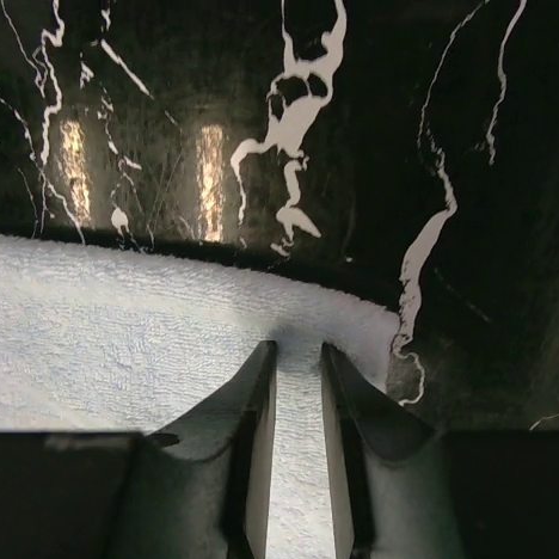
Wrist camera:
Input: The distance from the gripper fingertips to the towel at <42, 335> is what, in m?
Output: 0.097
